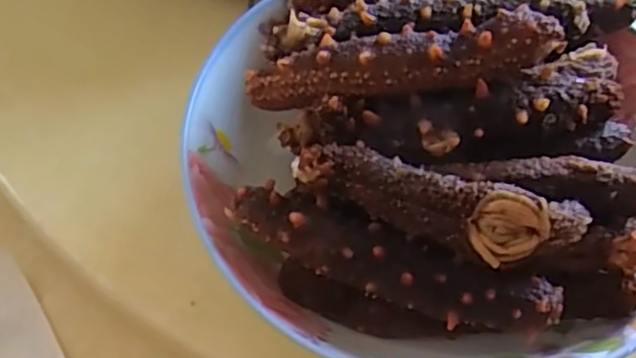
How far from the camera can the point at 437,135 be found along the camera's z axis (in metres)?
0.22

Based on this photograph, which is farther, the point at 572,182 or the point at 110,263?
the point at 110,263

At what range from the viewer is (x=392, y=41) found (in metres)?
0.22

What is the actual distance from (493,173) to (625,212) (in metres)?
0.05

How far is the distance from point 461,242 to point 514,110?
0.05 m

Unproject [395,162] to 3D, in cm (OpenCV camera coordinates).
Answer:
(2.5, -0.5, 21.1)

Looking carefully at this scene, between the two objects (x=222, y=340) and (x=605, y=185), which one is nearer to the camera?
(x=605, y=185)

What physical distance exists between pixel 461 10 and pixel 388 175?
0.245 feet

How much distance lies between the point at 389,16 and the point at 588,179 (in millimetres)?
91

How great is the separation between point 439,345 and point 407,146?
6.9 cm

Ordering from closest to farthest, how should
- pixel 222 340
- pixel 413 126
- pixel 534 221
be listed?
1. pixel 534 221
2. pixel 413 126
3. pixel 222 340

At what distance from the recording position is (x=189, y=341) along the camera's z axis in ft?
0.80

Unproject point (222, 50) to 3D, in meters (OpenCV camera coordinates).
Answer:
(-0.038, -0.052, 0.270)

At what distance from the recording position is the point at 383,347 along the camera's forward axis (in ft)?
0.73

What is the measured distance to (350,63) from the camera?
0.22 metres

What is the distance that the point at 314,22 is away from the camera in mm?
245

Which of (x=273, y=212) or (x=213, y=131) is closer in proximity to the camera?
(x=273, y=212)

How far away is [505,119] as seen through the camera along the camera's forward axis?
220 mm

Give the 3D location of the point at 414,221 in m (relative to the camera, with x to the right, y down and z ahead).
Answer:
(0.030, 0.013, 0.205)

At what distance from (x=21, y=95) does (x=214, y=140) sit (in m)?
0.11

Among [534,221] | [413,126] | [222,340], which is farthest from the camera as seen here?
[222,340]

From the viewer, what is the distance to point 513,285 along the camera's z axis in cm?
20.2

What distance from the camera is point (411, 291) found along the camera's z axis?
0.21m
